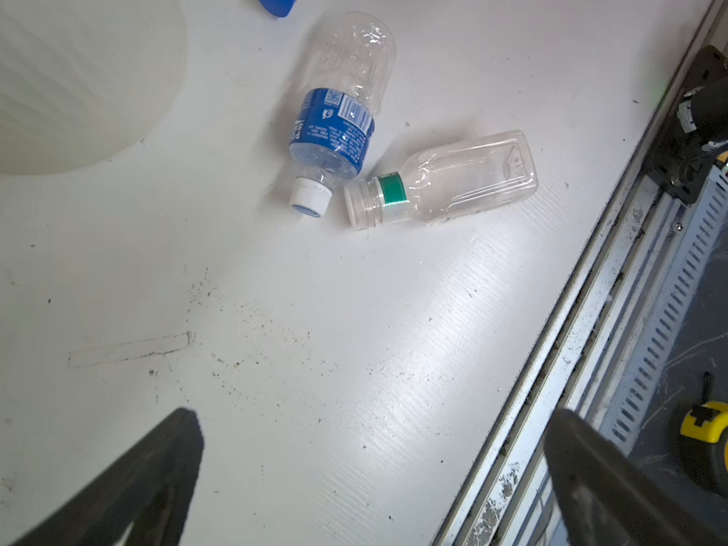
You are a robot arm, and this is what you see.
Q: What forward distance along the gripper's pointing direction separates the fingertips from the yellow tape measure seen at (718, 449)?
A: 13.9 cm along the approach axis.
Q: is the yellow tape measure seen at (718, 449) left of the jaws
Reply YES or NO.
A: NO
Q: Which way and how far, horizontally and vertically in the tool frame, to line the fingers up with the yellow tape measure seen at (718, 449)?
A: Go 31.6 cm right and 22.6 cm down.
